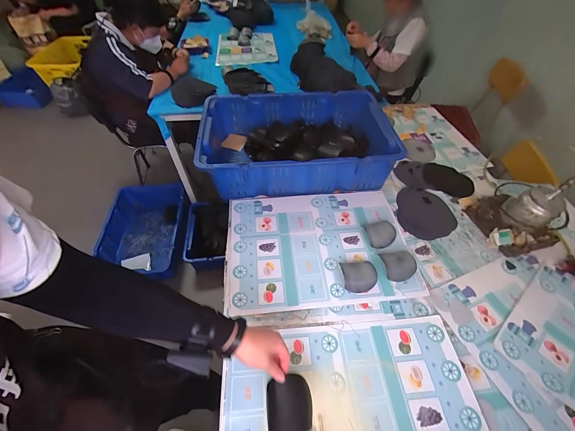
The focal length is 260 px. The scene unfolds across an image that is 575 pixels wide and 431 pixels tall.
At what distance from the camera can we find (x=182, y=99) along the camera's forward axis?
53.23 inches

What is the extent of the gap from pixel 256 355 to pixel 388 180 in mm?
795

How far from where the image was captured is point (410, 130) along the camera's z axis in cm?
123.3

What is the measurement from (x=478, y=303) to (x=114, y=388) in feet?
2.773

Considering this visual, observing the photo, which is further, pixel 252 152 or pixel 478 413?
pixel 252 152

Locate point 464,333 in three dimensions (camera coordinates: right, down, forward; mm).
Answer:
(447, 298, 652)

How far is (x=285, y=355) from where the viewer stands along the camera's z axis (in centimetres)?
51.0

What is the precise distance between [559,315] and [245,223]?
914 mm

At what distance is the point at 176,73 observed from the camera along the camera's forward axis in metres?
1.458

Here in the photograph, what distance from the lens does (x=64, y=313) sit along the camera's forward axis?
0.355m

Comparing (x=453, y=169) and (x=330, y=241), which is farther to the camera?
(x=453, y=169)

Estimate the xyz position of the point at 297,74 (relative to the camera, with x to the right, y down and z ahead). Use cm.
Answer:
(6.1, -85.6, 156.0)

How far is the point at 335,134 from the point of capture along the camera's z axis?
3.222 ft

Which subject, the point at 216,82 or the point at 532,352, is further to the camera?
the point at 216,82

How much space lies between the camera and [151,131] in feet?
5.199

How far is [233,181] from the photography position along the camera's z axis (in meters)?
0.851

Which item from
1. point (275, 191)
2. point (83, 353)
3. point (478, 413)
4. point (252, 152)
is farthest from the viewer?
point (252, 152)

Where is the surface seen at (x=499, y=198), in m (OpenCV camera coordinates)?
(0.756, -0.059, 0.920)

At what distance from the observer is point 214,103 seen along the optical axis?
3.446 ft

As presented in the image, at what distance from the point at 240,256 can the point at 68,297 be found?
450 millimetres

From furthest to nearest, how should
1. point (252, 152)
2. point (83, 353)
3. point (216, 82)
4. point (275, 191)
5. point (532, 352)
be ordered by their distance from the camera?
1. point (216, 82)
2. point (252, 152)
3. point (275, 191)
4. point (532, 352)
5. point (83, 353)

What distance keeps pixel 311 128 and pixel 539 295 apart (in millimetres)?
896

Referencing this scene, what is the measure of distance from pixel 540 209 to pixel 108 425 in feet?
3.683
